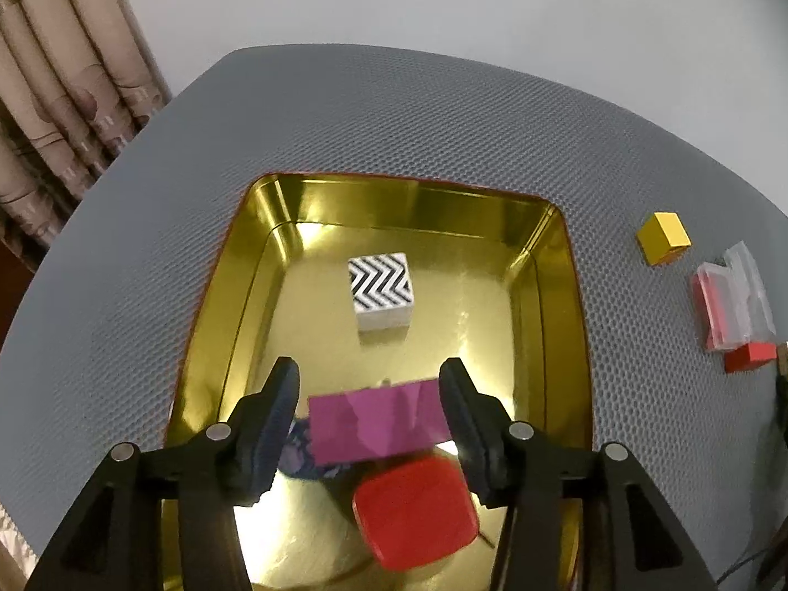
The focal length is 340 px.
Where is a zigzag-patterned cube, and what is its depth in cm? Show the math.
Position in the image: (381, 278)
Edge pixels: (377, 254), (387, 328)
Span in pixels = sqrt((387 - 377)^2 + (328 - 254)^2) = 75 px
Real span ≈ 4.0 cm
Depth = focal length * real span / span in pixels = 340 * 4.0 / 75 = 18.1 cm
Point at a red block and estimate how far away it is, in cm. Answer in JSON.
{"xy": [415, 512], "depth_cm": 10.9}
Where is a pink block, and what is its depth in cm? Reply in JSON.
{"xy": [393, 420], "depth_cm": 13.0}
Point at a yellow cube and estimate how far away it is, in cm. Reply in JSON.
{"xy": [652, 235], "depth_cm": 19.1}
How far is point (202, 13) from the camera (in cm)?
38.1
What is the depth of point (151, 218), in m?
0.253
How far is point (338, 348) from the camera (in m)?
0.185
